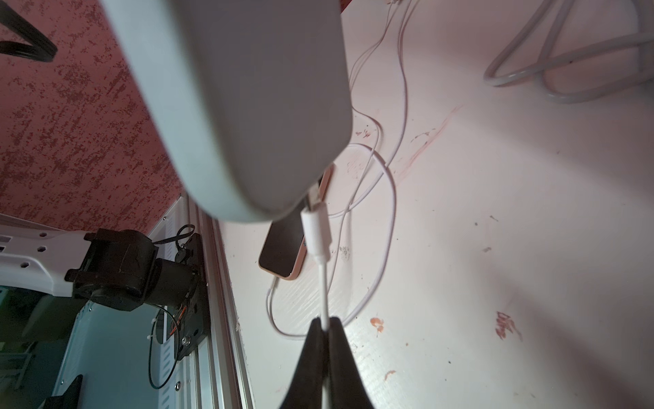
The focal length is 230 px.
1. Depth of the table at (495, 213) from the viewer? I need it in millimetres. No need to be exact.
Somewhere near 184 mm.
2. What is the depth separation between pixel (590, 170) and pixel (346, 257), the farther of the two? I need it in millimetres. No need to be exact.
My estimate is 87 mm.
3. I want to know how far pixel (229, 304) is from the camera. I need it in millimetres. No need to be exact.
331 mm or so.
4. Where along the depth axis is pixel (528, 155), counting from the camera? I need it in millimetres. No need to be exact.
Close to 187 mm.
5. Guess how far pixel (502, 111) is from the lens. I need it in millimetres. No need to be exact.
The camera is 214 mm from pixel (502, 111).
6. Depth comparison between pixel (391, 95) and pixel (431, 171): which is farther?
Pixel (391, 95) is more distant.
7. Tell me the distance between the table at (495, 213) and pixel (391, 95). I need it in millimetres. No need to be exact.
approx 193 mm
